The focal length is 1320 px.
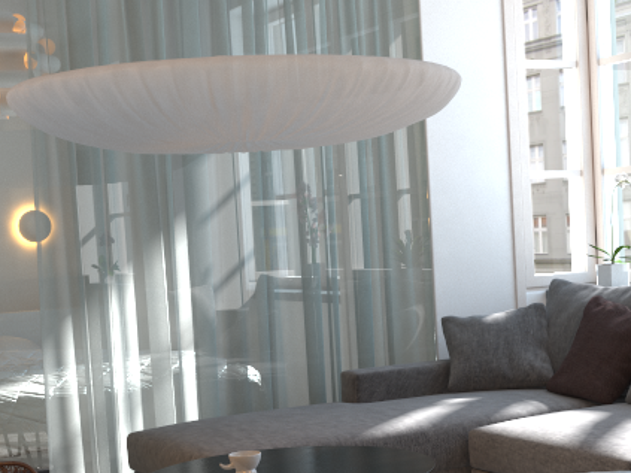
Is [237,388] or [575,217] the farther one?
[575,217]

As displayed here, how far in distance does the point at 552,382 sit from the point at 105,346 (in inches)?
72.0

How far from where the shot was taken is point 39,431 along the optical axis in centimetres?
530

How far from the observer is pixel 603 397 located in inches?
197

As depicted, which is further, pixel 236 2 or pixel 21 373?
pixel 236 2

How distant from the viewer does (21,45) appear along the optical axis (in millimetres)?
5316

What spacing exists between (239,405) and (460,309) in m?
1.18

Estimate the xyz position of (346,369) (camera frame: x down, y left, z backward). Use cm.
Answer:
(59, -14, -589)

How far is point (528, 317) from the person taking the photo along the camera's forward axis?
5.69 metres

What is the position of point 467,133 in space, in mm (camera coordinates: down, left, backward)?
(-479, -712, -6183)

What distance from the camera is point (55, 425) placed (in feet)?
17.5

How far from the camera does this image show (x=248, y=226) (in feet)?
18.7

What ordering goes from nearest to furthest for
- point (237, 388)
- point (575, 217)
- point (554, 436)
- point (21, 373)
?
point (554, 436) < point (21, 373) < point (237, 388) < point (575, 217)

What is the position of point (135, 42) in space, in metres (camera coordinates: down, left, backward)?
(-0.78, 0.72, -5.51)

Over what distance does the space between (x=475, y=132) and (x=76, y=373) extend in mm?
2163

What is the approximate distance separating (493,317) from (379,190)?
781mm

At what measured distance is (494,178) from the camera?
6.25 m

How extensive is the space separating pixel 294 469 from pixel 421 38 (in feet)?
9.30

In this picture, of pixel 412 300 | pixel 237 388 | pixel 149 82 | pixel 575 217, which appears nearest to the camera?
pixel 149 82

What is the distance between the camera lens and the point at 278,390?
5.74m

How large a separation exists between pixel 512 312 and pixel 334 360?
82cm

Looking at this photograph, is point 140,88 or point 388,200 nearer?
point 140,88

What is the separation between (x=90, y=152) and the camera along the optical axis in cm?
542
